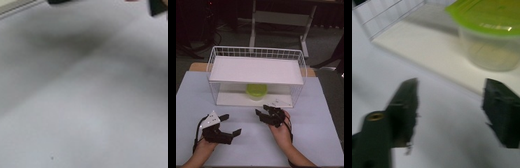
Please tell me the depth of the matte white table near column 60, row 115 as seen from the camera. I need it in cm. Roughly is fine.
=> 21 centimetres.
Please tell me the depth of the point at column 59, row 120 as seen from the camera. I need it in cm. Roughly is fine.
=> 21 centimetres.
Please tell me the depth of the point at column 114, row 115 as seen from the camera. I need it in cm. Roughly is fine.
=> 23 centimetres.
Please tell me the depth of the point at column 116, row 108 as seen from the camera. I need it in cm. Roughly is fine.
=> 24 centimetres.
Please tell me the depth of the point at column 120, row 135 as seen from the camera. I need it in cm. Roughly is fine.
=> 22 centimetres.
Please tell me the depth of the point at column 111, row 79 as seen from the camera. I need it in cm. Roughly is fine.
=> 26 centimetres.
